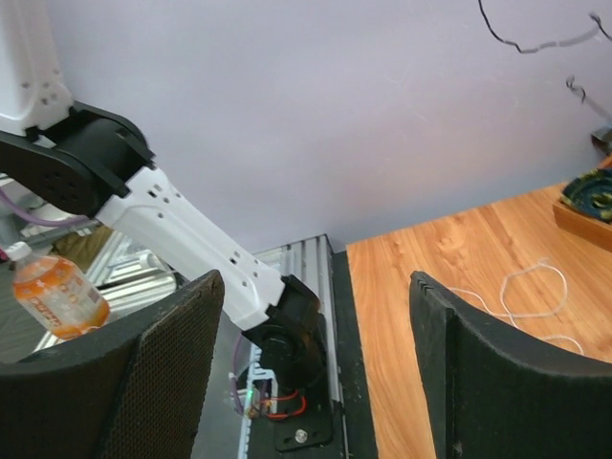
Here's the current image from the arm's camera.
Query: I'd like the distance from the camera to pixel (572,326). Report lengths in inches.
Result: ~18.7 inches.
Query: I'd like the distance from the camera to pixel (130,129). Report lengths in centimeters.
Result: ~41.3 centimeters.
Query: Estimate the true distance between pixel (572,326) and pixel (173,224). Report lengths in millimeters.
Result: ~472 millimeters.
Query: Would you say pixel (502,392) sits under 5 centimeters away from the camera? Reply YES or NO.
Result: NO.
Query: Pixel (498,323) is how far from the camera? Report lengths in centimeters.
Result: ~9.3 centimeters.
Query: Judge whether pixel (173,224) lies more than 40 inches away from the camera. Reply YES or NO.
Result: NO.
